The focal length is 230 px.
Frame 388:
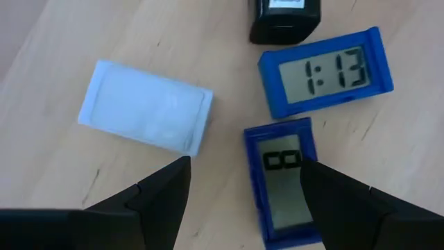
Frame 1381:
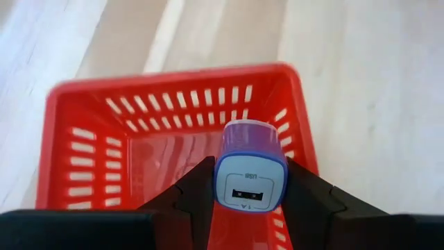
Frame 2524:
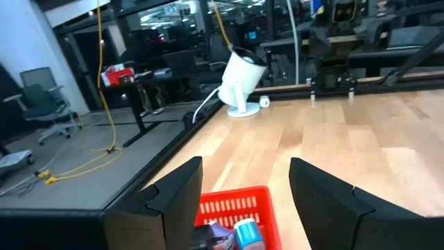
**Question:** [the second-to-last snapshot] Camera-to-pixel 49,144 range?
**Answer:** about 10.0cm

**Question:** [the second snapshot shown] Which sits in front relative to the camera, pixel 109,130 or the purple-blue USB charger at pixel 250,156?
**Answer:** the purple-blue USB charger at pixel 250,156

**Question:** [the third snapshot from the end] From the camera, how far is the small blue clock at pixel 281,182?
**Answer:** about 11.4cm

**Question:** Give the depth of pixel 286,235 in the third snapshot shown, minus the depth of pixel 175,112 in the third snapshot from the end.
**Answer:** 17.6cm

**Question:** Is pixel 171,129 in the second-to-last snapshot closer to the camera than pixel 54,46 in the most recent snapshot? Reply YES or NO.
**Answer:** YES

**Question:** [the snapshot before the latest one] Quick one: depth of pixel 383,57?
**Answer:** about 17.2cm

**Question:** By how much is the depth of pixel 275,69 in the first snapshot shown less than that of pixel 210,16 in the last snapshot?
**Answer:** 309.9cm

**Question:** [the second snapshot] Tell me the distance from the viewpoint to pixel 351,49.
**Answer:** about 17.4cm

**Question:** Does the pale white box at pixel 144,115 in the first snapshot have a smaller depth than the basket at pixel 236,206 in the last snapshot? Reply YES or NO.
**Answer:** YES

